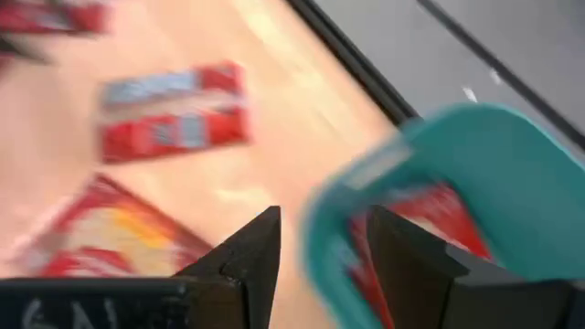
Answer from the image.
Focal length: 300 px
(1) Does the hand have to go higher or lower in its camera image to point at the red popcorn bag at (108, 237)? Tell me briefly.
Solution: Down in the wrist-cam view.
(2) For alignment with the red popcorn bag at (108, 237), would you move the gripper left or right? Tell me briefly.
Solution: Left, I think.
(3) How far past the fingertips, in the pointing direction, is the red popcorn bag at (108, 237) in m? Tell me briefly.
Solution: 0.134 m along the approach axis.
